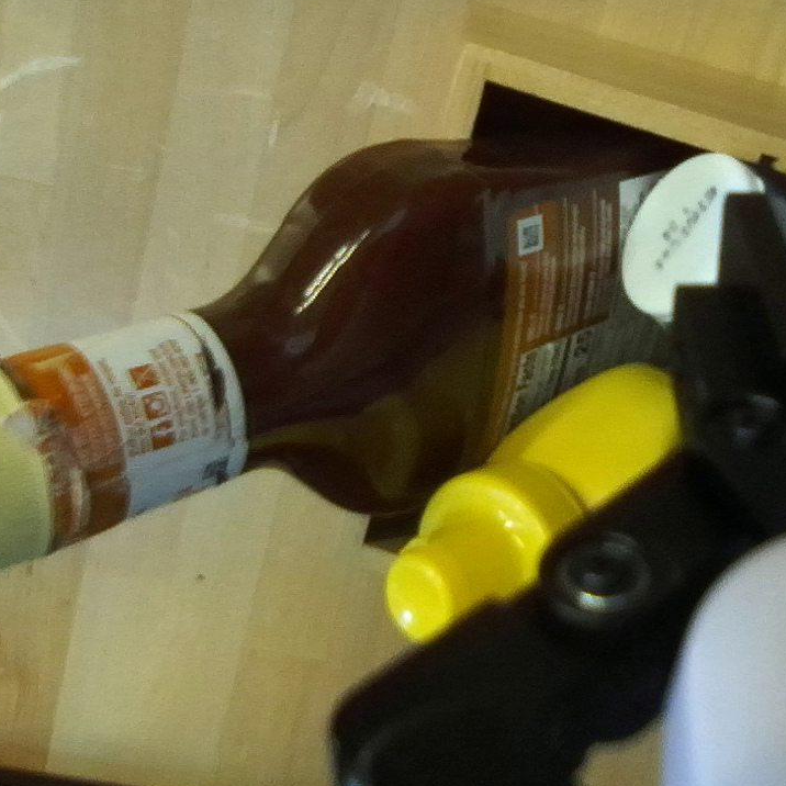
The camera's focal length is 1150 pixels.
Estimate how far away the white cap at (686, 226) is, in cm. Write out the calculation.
True span ≈ 4.1 cm
Opposite edges: (642, 311), (724, 154)
Span in pixels = √((724 − 642)² + (311 − 154)²) = 177 px
Distance from the camera = focal length × true span / span in pixels = 1150 × 4.1 / 177 = 26.6 cm
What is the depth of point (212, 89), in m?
0.332
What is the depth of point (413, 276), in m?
0.237
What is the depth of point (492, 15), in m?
0.330
